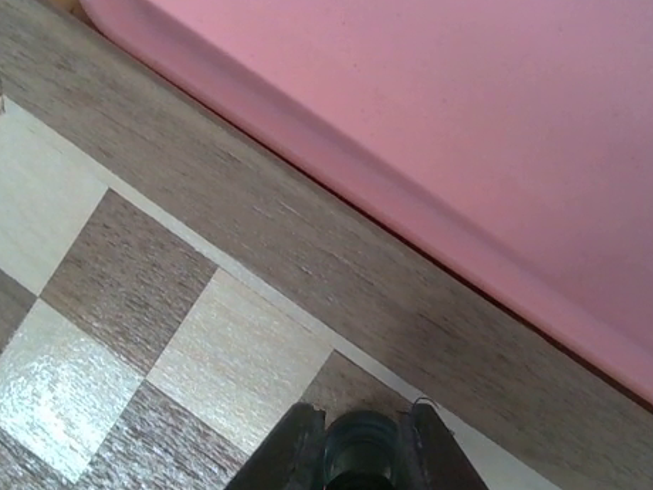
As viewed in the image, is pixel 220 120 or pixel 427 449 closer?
pixel 427 449

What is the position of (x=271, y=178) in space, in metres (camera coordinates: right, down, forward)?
(-0.012, -0.014, 0.120)

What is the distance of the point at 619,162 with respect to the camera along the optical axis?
0.129m

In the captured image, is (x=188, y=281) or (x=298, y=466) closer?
(x=298, y=466)

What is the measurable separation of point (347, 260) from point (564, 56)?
0.243 feet

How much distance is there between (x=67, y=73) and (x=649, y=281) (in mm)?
143

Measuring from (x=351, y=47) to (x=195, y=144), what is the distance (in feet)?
0.156

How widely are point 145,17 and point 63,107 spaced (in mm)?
35

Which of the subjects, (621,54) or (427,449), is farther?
(621,54)

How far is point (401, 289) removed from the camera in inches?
4.58

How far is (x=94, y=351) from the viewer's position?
0.413 feet

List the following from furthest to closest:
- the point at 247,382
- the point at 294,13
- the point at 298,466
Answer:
the point at 294,13
the point at 247,382
the point at 298,466

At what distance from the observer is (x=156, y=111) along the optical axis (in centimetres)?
12.4

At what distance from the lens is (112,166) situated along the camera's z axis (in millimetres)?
126

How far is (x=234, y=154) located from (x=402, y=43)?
0.052m

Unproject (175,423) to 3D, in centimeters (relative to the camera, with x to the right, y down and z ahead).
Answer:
(-3.3, 3.9, 12.3)

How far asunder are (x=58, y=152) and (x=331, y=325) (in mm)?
72

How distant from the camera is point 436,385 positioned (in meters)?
0.115

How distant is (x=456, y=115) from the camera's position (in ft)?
0.444

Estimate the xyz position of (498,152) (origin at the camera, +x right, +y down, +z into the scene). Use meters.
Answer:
(0.042, -0.023, 0.134)

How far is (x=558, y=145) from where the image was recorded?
0.432 ft

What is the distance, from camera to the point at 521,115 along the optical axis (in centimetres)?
13.3

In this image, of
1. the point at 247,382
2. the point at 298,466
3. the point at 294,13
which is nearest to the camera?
the point at 298,466
